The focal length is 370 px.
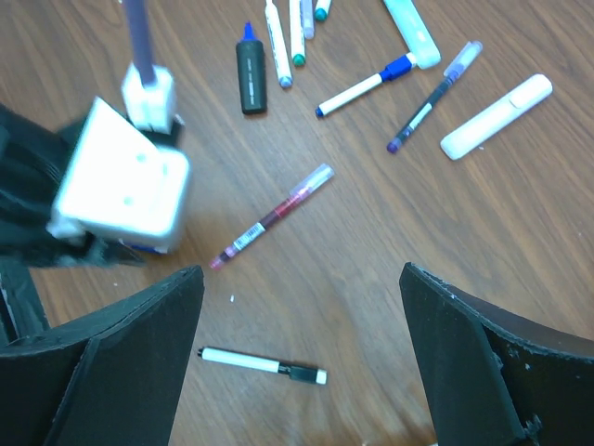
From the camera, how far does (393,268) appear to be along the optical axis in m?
0.324

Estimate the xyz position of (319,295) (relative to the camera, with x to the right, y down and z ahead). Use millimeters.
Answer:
(14, 59, 323)

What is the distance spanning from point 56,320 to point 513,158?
45.0 centimetres

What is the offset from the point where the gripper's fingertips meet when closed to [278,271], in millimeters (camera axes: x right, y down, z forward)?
(-22, 21, 180)

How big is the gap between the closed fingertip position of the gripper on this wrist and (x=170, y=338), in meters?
0.056

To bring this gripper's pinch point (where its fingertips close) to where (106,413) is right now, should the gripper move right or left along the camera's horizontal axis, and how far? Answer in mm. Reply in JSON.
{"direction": "left", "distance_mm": 41}

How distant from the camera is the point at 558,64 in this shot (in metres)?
0.355

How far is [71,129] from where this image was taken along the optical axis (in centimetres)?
21.0

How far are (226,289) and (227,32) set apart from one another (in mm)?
268

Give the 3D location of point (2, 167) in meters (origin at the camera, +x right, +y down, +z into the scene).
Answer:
(-0.144, -0.029, 0.172)

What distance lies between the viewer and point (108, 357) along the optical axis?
7.8cm

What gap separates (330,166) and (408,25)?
0.163 meters

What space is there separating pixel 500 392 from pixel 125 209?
0.464 feet

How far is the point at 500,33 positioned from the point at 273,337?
1.222ft

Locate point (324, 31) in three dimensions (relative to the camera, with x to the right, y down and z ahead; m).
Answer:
(0.021, -0.205, 0.377)

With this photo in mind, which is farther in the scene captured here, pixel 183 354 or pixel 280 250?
pixel 280 250

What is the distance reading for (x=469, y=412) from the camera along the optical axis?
8.9 cm

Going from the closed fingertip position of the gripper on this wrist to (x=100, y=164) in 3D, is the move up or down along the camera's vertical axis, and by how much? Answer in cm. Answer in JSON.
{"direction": "up", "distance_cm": 4.4}

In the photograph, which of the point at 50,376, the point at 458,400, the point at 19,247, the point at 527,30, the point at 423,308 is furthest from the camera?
the point at 527,30

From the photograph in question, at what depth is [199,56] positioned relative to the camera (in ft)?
1.246

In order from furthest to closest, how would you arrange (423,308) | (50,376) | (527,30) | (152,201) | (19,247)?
(527,30) > (19,247) > (152,201) > (423,308) > (50,376)

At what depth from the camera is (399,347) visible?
1.018ft

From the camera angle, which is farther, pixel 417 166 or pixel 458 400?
pixel 417 166

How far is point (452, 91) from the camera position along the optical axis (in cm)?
35.5

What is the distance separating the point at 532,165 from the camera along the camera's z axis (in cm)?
33.6

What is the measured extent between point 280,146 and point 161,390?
278 millimetres

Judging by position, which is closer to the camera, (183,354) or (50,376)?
(50,376)
